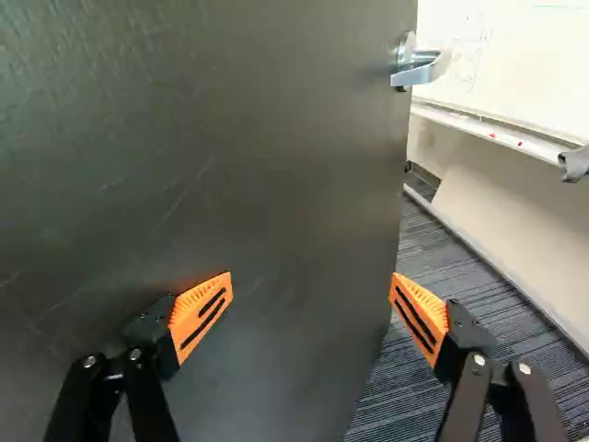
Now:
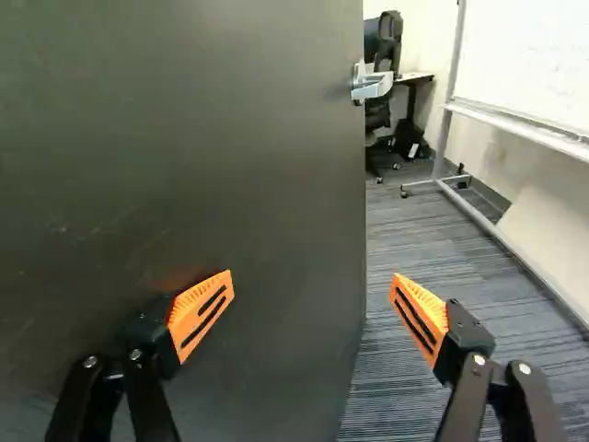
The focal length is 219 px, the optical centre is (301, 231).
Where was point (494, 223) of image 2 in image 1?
[429, 200]
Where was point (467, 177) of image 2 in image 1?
[407, 162]
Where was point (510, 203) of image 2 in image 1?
[440, 180]
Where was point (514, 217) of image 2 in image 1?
[445, 194]
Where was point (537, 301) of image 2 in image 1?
[468, 263]
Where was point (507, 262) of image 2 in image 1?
[441, 234]
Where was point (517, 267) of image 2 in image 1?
[450, 237]
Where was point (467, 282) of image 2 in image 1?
[410, 255]
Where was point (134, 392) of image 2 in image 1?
on the gripper
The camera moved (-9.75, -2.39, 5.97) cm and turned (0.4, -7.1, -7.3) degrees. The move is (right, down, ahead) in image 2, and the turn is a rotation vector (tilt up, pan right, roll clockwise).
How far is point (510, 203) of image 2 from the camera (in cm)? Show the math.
Match in image 1: (440, 180)
Lens distortion: small
Corrected for the turn = (440, 180) rotated by (-0.4, 7.1, 7.3) degrees = (487, 198)
Parallax in x = 487 - 510 = -23 px
Pixels from centre = 487 - 301 = 186 px
Depth = (focal length * move right - pixels from centre * move ahead) / parallax = (219 * (-9.75) - 186 * 5.97) / (-23) = (-2135.25 - 1110.42) / (-23) = -3245.67 / (-23) = 141.1 cm
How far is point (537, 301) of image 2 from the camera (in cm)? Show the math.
Match in image 1: (468, 263)
Lens distortion: too large to triangulate
Depth ≈ 99.0 cm
